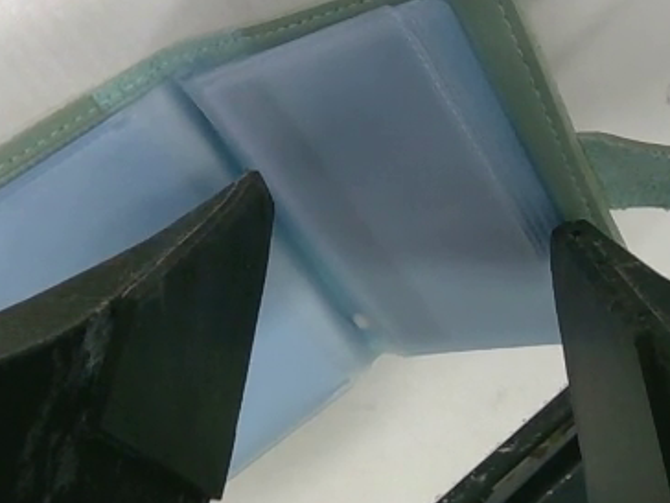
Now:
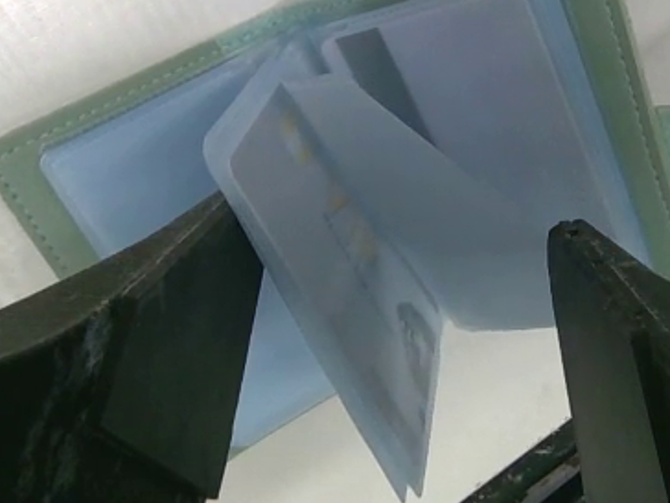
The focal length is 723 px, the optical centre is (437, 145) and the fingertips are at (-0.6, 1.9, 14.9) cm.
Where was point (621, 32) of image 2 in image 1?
[530, 60]
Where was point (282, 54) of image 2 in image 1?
[168, 104]
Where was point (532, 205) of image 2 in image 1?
[457, 237]
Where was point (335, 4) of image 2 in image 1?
[222, 43]
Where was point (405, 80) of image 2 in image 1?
[300, 126]
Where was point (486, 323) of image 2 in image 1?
[422, 347]
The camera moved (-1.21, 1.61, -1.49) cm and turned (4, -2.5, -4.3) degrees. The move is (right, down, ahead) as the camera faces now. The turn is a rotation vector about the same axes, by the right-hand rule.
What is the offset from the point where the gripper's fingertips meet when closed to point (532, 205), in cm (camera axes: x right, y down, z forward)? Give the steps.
Same point in image 1: (457, 237)
Lens distortion: small
Without the rotation = (457, 237) rotated by (-4, 2.5, 4.3) degrees = (480, 291)
Parallax in y = 291 - 205 = 86 px
Pixels from centre = 291 - 145 = 146 px
Depth = (focal length * move down - pixels from centre * move ahead) / parallax = (723 * 1.61 - 146 * (-1.49)) / 86 = (1164.03 - (-217.54)) / 86 = 1381.57 / 86 = 16.1 cm
Right of the camera = (x - centre x) * depth / focal length = (532 - 437) * 16.1 / 723 = 2.1 cm
Down from the camera = (y - centre y) * depth / focal length = (205 - 145) * 16.1 / 723 = 1.3 cm
From the fingertips = (right, down, depth) - fingertips = (2.1, 1.3, 16.1) - (-0.6, 1.9, 14.9) = (2.7, -0.6, 1.2) cm
Would the fingertips close on that exact spot? maybe
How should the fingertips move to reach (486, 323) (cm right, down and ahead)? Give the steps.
Same point in image 1: (422, 347)
Lens distortion: small
Without the rotation = (422, 347) rotated by (-4, 2.5, 4.3) degrees = (436, 402)
Parallax in y = 402 - 323 = 79 px
Pixels from centre = 402 - 145 = 257 px
Depth = (focal length * move down - pixels from centre * move ahead) / parallax = (723 * 1.61 - 257 * (-1.49)) / 79 = (1164.03 - (-382.93)) / 79 = 1546.96 / 79 = 19.6 cm
Right of the camera = (x - centre x) * depth / focal length = (486 - 437) * 19.6 / 723 = 1.3 cm
Down from the camera = (y - centre y) * depth / focal length = (323 - 145) * 19.6 / 723 = 4.8 cm
From the fingertips = (right, down, depth) - fingertips = (1.3, 4.8, 19.6) - (-0.6, 1.9, 14.9) = (1.9, 2.9, 4.7) cm
Would the fingertips close on that exact spot? no
